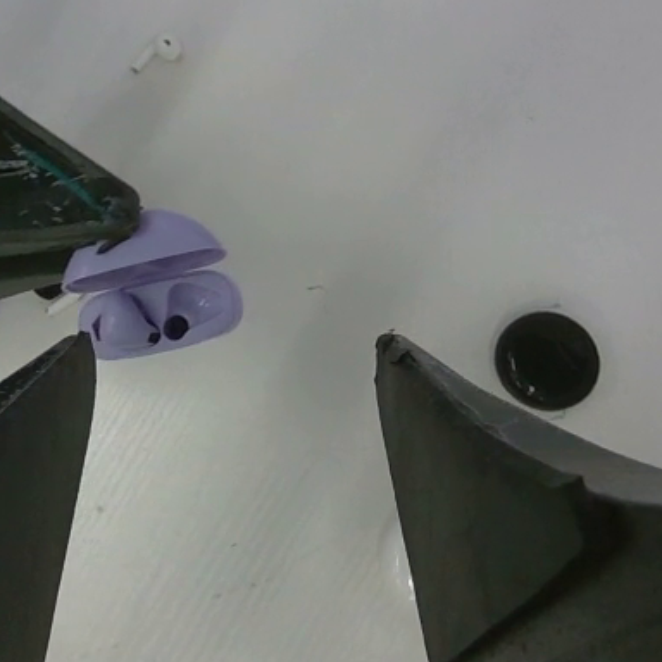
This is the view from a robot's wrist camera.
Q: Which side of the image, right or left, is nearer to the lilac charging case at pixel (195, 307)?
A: left
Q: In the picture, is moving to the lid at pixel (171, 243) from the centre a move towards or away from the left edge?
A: towards
